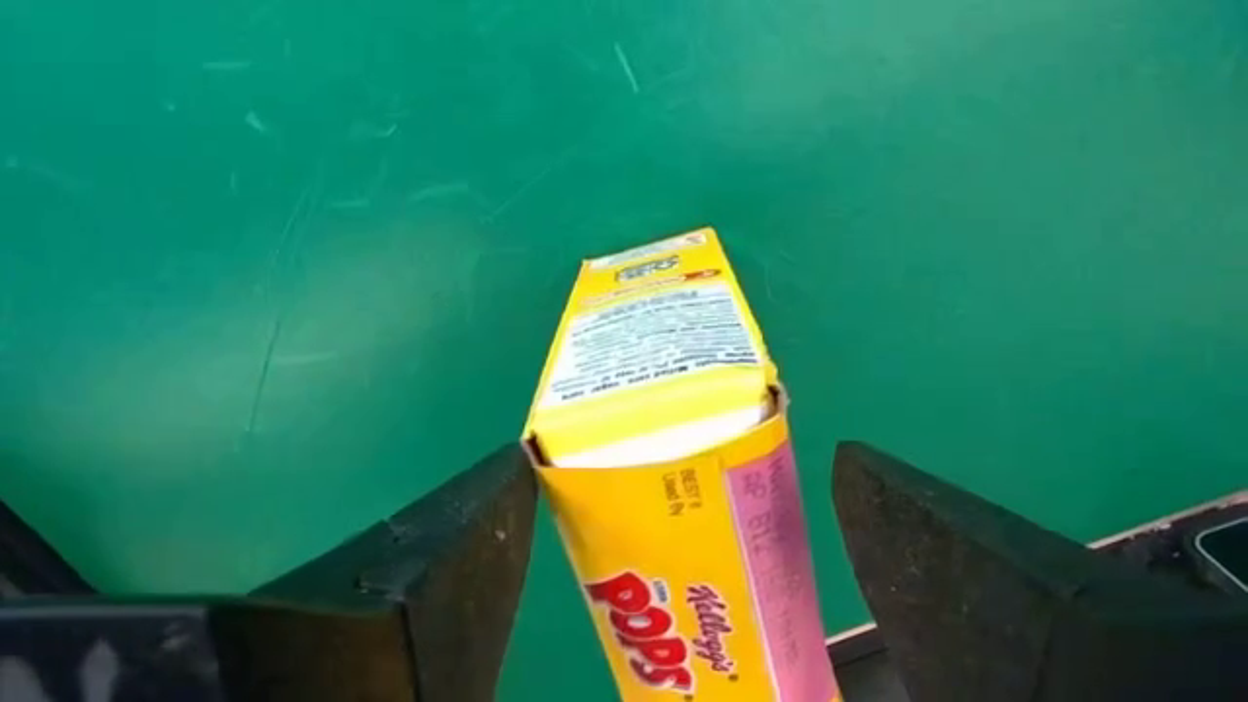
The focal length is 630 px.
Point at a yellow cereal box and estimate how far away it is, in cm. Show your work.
Location: (663, 488)
Opposite edges: (551, 505), (795, 460)
Apparent size = sqrt((795 - 551)^2 + (505 - 460)^2) = 248 px
Physical size: about 3.9 cm
Distance = focal length * physical size / apparent size = 630 * 3.9 / 248 = 9.9 cm
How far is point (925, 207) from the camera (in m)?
0.203
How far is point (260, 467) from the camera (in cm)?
23.4
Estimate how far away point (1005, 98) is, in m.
0.193
